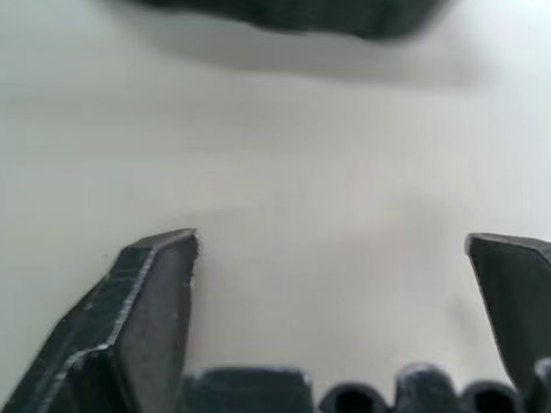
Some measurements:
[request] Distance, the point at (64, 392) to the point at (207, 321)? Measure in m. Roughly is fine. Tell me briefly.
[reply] The point at (207, 321) lies at a distance from the point at (64, 392) of about 0.04m.
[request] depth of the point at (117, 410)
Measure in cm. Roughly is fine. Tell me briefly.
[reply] In this image, the depth of the point at (117, 410) is roughly 6cm.
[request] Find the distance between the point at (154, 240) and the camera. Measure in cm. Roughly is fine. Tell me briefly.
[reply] From the viewpoint of this photo, the point at (154, 240) is 9cm away.
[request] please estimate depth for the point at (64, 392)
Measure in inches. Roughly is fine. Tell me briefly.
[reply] The camera sees the point at (64, 392) at a depth of 2in.
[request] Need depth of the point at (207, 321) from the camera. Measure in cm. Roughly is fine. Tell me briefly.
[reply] Seen from the camera, the point at (207, 321) lies at a depth of 9cm.
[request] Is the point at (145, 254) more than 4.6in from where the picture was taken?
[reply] nope
